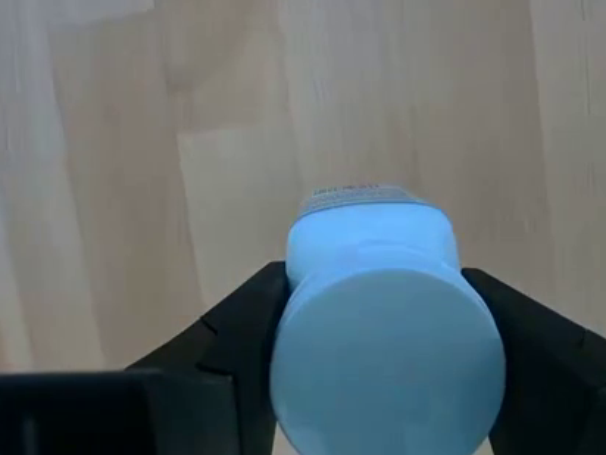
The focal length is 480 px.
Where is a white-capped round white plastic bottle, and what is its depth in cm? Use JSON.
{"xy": [389, 360], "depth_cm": 7.7}
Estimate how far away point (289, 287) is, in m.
0.09
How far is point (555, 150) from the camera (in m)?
0.18
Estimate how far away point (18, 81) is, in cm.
19.2
